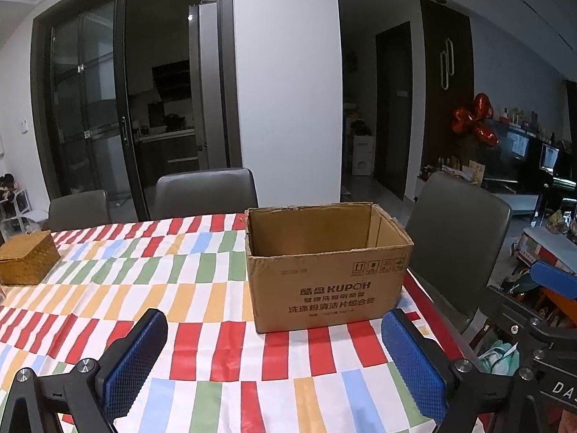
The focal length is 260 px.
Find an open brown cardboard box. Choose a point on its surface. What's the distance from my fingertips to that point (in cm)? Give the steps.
Where the fingertips would meet: pixel (273, 304), depth: about 13.1 cm
Open brown cardboard box: pixel (328, 283), depth: about 34.5 cm
Ahead = object depth - fingertip depth = 34.5 - 13.1 = 21.4 cm
Right of the fingertips: about 7.5 cm
Down from the fingertips: about 2.9 cm
Straight-line distance = sqrt(ahead^2 + right^2 + down^2) = sqrt(21.4^2 + 7.5^2 + 2.9^2) = 22.9 cm
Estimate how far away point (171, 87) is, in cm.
304.8
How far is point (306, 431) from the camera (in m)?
0.249
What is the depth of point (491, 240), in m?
0.555
